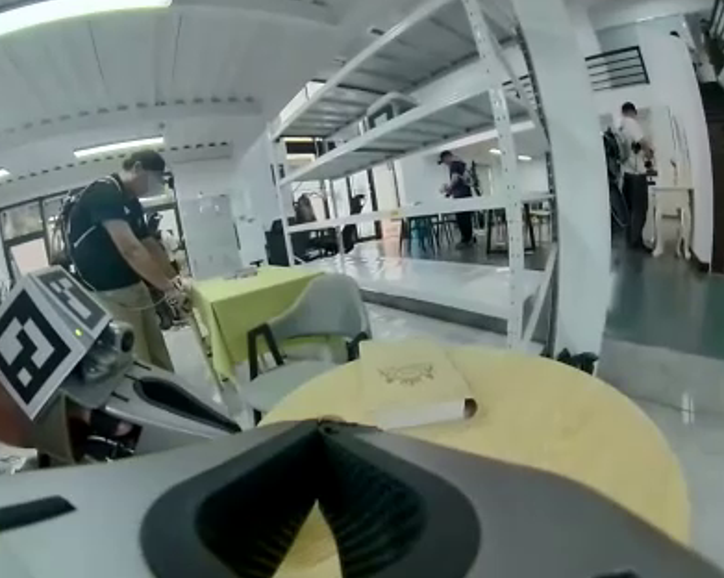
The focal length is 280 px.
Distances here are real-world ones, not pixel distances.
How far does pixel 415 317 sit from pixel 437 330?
1.003ft

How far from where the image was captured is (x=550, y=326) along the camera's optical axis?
1.37 meters

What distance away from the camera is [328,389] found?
50.6 cm

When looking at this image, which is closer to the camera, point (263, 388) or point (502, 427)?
point (502, 427)

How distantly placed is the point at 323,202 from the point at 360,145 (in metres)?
5.37

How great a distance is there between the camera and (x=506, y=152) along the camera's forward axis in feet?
2.87

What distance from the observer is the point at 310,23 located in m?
1.70

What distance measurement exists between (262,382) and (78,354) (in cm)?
101.3

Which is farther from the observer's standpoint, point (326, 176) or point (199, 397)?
point (326, 176)

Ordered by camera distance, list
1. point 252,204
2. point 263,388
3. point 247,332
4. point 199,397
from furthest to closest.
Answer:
point 252,204
point 247,332
point 263,388
point 199,397

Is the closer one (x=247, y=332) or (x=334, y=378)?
(x=334, y=378)

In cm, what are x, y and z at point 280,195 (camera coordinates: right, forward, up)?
(-72.2, 235.9, 84.9)

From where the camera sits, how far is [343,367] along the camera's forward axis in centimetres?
58.5

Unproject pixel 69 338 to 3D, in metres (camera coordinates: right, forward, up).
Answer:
(-0.164, 0.107, -0.031)

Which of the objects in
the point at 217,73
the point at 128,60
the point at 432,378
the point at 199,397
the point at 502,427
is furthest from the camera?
the point at 217,73

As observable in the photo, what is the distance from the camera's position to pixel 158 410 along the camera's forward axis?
155mm

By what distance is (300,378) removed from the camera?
106.0cm

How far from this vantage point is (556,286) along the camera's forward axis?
4.209 feet

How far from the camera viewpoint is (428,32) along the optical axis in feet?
3.39

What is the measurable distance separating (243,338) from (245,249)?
13.760ft

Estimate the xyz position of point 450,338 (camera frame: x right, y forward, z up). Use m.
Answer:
(0.579, 1.795, -0.317)

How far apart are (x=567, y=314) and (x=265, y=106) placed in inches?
162.54

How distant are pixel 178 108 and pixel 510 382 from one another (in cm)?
420.7
